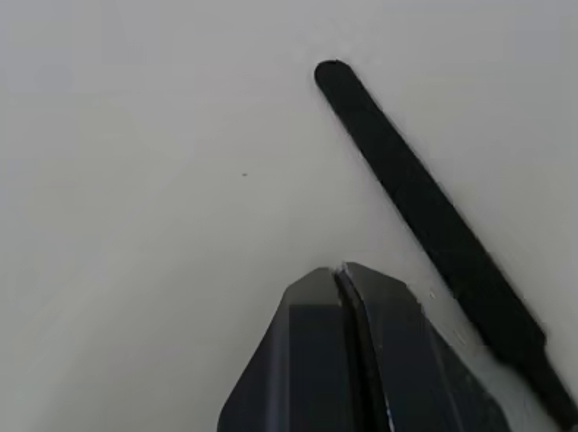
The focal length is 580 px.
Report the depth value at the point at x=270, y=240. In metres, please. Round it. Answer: Somewhere near 0.11 m.
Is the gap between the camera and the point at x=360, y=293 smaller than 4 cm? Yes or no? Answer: no
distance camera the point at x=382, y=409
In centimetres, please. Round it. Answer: It's 6 cm away.
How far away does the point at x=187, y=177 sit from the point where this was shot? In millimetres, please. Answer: The camera is 115 mm from the point at x=187, y=177.
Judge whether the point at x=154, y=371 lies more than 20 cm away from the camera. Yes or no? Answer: no
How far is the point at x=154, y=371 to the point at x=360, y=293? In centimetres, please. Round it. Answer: It comes to 4 cm.
